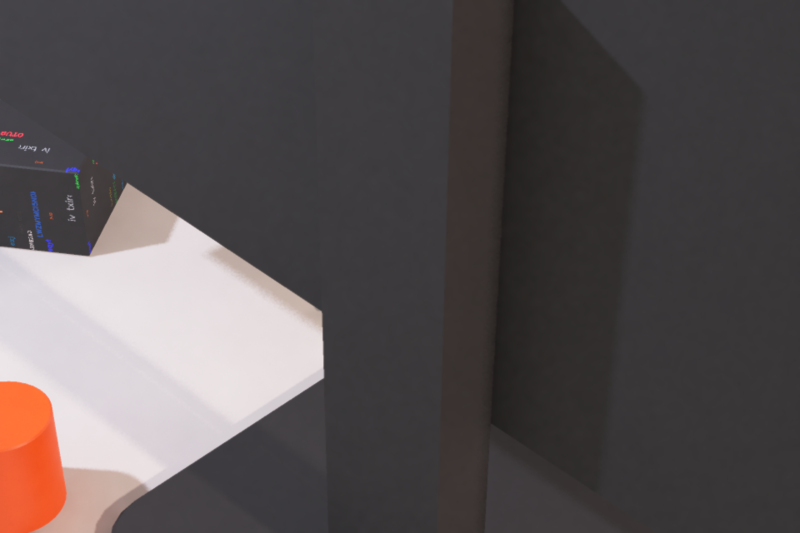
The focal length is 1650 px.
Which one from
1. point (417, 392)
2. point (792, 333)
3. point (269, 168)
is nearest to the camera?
point (792, 333)

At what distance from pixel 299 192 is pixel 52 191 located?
236 mm

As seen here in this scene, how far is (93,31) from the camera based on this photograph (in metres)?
0.630

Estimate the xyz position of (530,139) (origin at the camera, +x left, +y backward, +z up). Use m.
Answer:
(-0.038, -0.478, 0.037)

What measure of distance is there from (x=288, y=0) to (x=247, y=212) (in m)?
0.103

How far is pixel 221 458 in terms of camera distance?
2.218 feet

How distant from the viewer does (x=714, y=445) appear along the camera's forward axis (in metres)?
0.480

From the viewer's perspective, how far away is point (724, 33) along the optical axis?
40.8 cm

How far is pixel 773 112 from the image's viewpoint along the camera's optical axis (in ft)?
1.339

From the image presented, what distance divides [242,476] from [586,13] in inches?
11.70

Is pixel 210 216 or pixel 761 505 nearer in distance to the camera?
pixel 761 505

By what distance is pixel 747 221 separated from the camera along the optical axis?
0.431 meters

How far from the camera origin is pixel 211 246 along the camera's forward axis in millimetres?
804

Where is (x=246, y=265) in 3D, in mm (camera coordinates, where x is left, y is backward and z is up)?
(74, -793, 1)

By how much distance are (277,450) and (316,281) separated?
0.367 ft

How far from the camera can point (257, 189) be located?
596mm

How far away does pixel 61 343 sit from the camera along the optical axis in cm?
74.7

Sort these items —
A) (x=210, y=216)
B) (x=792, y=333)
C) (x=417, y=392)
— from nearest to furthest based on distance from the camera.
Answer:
(x=792, y=333)
(x=417, y=392)
(x=210, y=216)

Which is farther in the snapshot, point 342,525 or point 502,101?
point 342,525

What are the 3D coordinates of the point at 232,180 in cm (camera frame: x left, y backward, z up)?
(6.2, -60.6, 3.2)

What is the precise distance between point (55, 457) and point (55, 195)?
16.9cm

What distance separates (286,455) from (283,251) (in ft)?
0.368

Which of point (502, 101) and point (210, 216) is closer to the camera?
point (502, 101)
